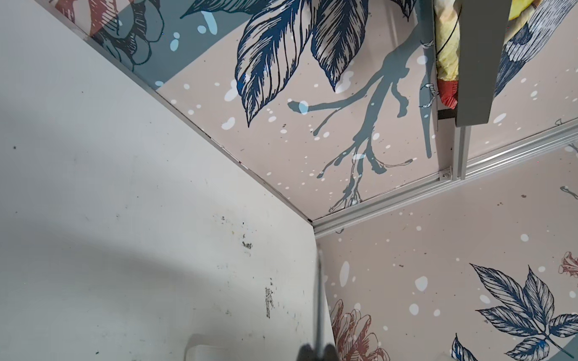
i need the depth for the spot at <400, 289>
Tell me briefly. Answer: Seen from the camera, the spot at <400, 289> lies at a depth of 68.5 centimetres.
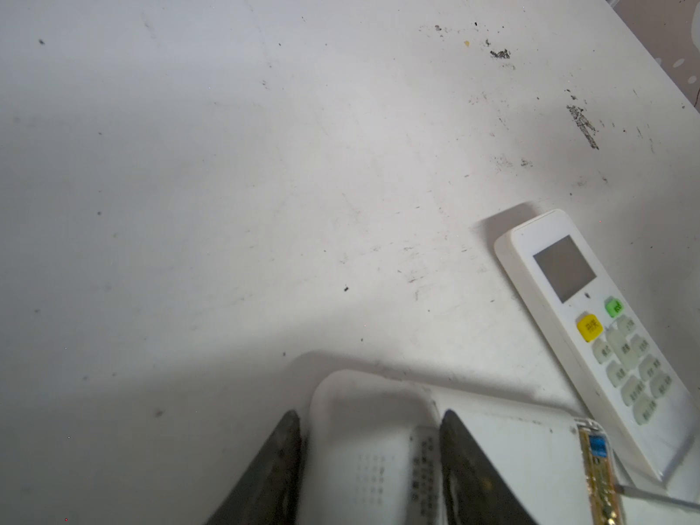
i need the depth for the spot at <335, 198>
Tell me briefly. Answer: Seen from the camera, the spot at <335, 198> lies at a depth of 13.8 centimetres.
